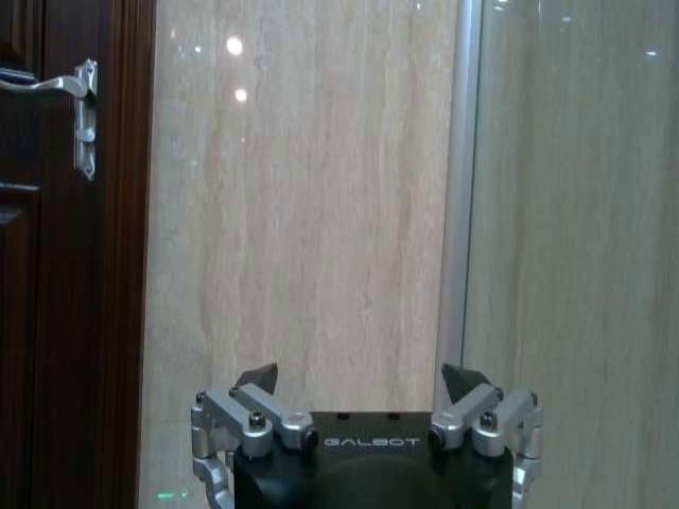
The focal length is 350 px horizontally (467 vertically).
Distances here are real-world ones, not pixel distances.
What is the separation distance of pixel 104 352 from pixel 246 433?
0.478 metres

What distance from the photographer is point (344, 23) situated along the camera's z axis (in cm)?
57.8

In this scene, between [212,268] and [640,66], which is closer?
[212,268]

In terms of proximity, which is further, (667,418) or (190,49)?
(667,418)

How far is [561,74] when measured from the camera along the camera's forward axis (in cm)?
70.2

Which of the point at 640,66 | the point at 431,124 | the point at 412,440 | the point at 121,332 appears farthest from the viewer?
the point at 640,66

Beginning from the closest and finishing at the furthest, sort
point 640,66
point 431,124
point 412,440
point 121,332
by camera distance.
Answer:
point 412,440, point 121,332, point 431,124, point 640,66

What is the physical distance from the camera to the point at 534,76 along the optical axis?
0.678 m

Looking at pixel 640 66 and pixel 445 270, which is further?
pixel 640 66

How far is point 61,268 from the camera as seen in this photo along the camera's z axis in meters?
0.560

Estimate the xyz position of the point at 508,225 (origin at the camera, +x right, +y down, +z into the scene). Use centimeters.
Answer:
(32.7, -4.6, 66.4)

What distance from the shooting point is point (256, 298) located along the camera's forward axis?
0.552m

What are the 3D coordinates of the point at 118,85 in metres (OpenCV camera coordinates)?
(-0.319, -0.182, 0.478)

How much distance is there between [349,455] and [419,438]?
0.029 meters

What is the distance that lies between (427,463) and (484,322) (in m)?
0.597

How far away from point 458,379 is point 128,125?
1.684ft

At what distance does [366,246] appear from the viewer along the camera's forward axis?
60.0 centimetres

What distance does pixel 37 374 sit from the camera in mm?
557

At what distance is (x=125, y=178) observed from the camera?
18.96 inches

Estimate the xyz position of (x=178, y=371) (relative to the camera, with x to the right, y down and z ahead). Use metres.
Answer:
(-0.255, 0.134, 0.524)

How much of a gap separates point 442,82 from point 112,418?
2.243ft

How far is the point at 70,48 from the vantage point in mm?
556

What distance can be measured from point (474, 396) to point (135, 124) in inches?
20.60
